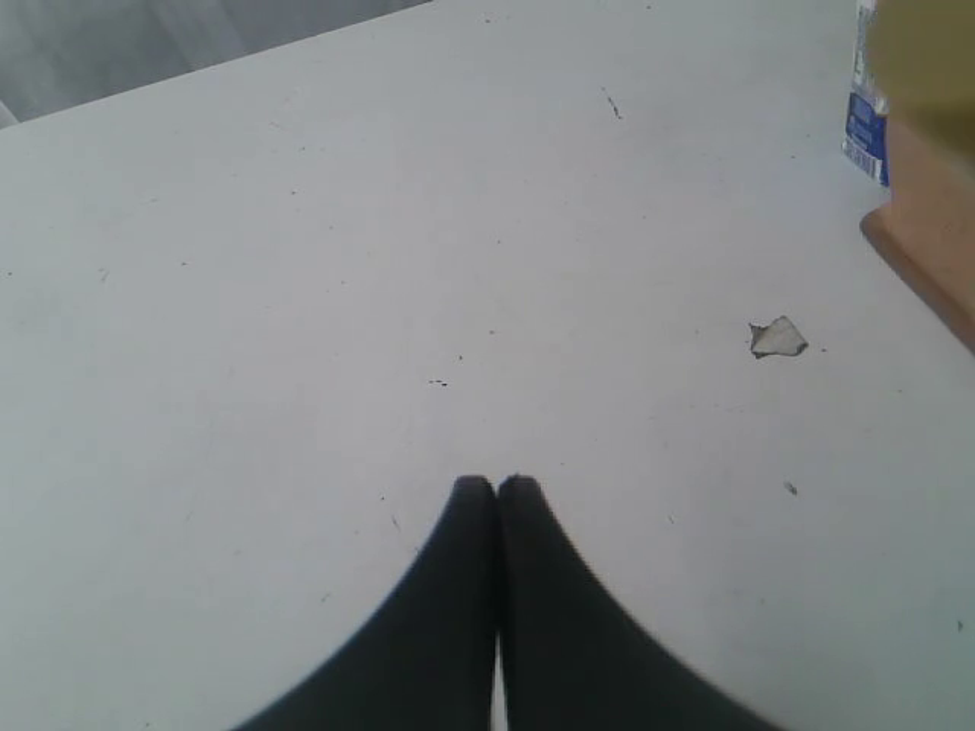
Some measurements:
How should I move — left/right, up/down — so the gripper aims at the white-blue label at (867, 128)?
[A] right by 16.8 centimetres, down by 3.9 centimetres
[B] right by 16.8 centimetres, up by 3.9 centimetres
[C] left by 16.8 centimetres, up by 3.9 centimetres
[D] left by 16.8 centimetres, down by 3.9 centimetres
B
For alignment with the small pale flake at (777, 337), would you move the gripper left or right?
[A] left
[B] right
B
From the tips of the fingers, how far forward along the approach axis is the small pale flake at (777, 337)?
[A] 17.3 centimetres
[B] 8.5 centimetres
A
what's the forward distance to the white-blue label at (867, 128) from the fingertips along the gripper's axis
[A] 24.5 centimetres
[B] 5.7 centimetres
[C] 11.8 centimetres
[D] 2.8 centimetres
A
